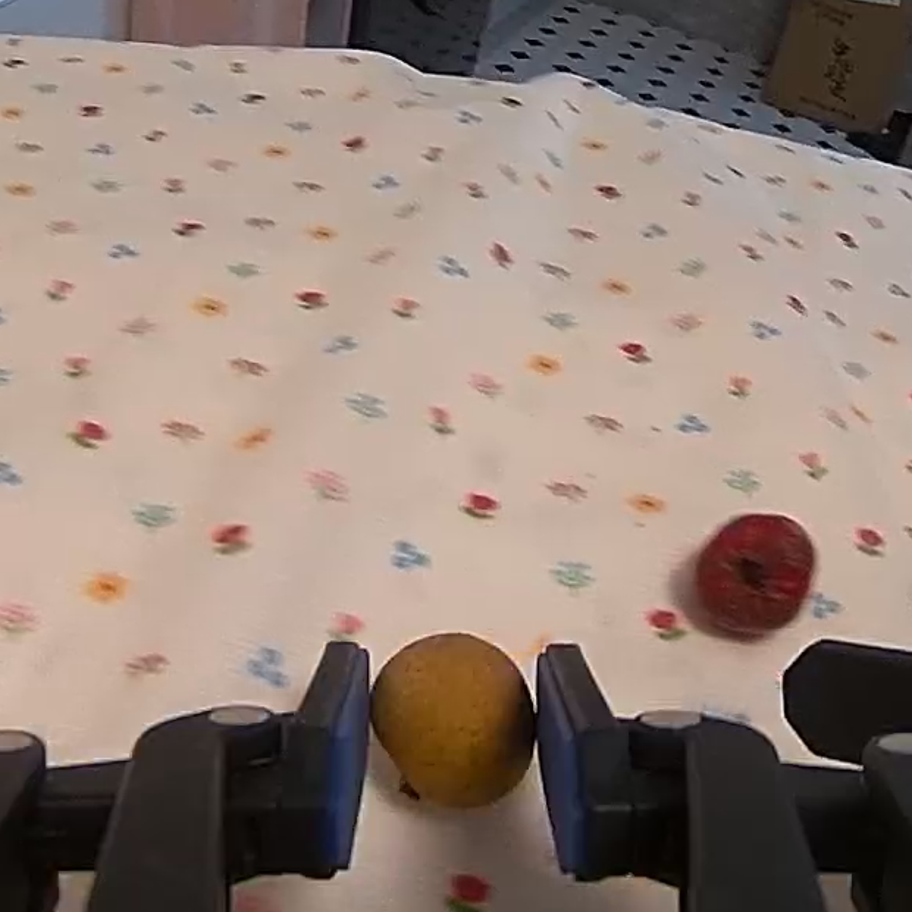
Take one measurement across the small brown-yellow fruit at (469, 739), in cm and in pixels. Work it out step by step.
Actual size ≈ 2.5 cm
Opposite edges: (413, 644), (502, 796)
Size in the image = sqrt((502 - 413)^2 + (796 - 644)^2) = 176 px
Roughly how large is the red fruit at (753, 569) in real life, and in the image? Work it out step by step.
Actual size ≈ 2.4 cm
Opposite edges: (749, 635), (758, 514)
Size in the image = sqrt((758 - 749)^2 + (635 - 514)^2) = 121 px
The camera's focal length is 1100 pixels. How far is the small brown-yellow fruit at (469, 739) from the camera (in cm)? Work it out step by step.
Depth = focal length * actual size / size in the image = 1100 * 2.5 / 176 = 15.6 cm
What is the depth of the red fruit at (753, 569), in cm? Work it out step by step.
Depth = focal length * actual size / size in the image = 1100 * 2.4 / 121 = 21.8 cm
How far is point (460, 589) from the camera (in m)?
0.21
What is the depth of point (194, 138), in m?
0.33
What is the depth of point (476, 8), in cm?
192.4
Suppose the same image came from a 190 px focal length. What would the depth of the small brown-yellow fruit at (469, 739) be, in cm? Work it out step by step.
Depth = focal length * actual size / size in the image = 190 * 2.5 / 176 = 2.7 cm
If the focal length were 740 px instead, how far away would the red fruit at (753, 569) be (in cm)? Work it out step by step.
Depth = focal length * actual size / size in the image = 740 * 2.4 / 121 = 14.7 cm
